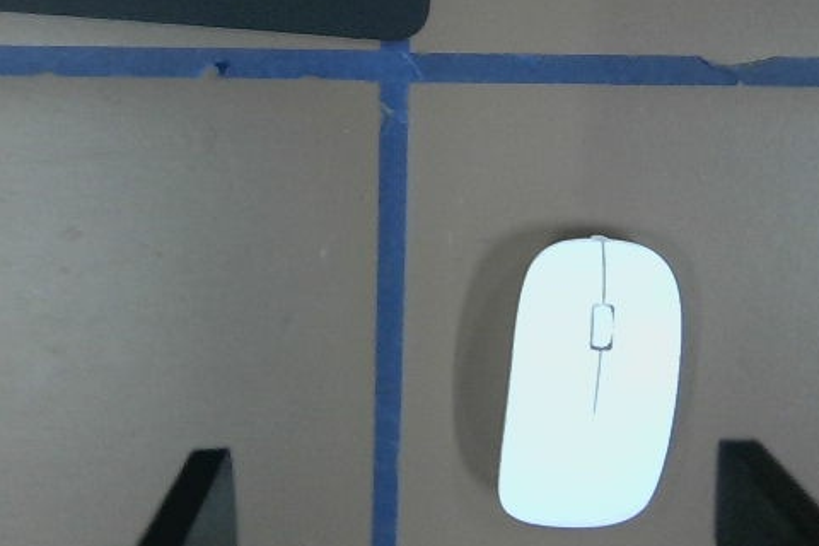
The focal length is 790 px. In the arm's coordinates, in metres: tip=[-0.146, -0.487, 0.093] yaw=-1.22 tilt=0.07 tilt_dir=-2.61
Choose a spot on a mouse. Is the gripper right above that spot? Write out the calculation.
Mouse: pixel (596, 354)
Spot straight below the gripper: (442, 289)
Gap right in the image ≈ 0.050 m
Gap up in the image ≈ -0.023 m
Image right, in the arm's axes = (cos(yaw), sin(yaw)) = (cos(-1.22), sin(-1.22)) = (0.344, -0.939)
Image up, in the arm's axes = (-sin(yaw), cos(yaw)) = (0.939, 0.344)
Move = gap right × image right + gap up × image up = 0.050 × (0.344, -0.939) + (-0.023) × (0.939, 0.344) = (-0.004, -0.055) m
Target = tip + move = (-0.146, -0.487) + (-0.004, -0.055) = (-0.150, -0.542) m
Distance to move = √((-0.004)² + (-0.055)²) = 0.055 m
Lined up (within 0.02 m)? 0.055 ≥ 0.02, so no
